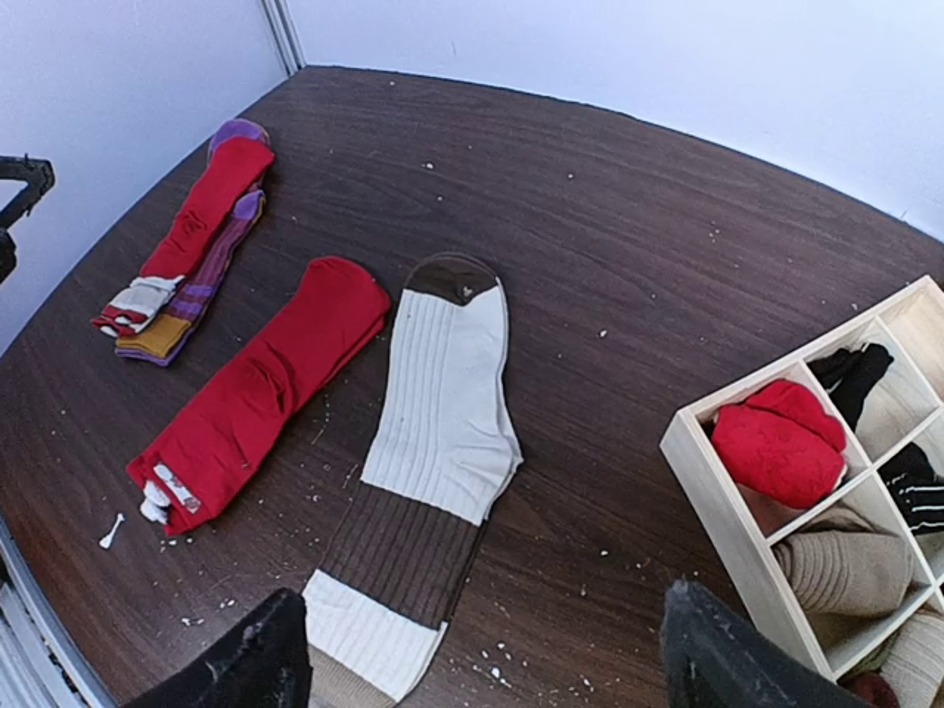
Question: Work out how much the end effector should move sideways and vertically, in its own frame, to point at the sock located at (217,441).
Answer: 0.181 m left and 0.092 m down

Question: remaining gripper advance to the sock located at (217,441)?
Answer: 0.195 m

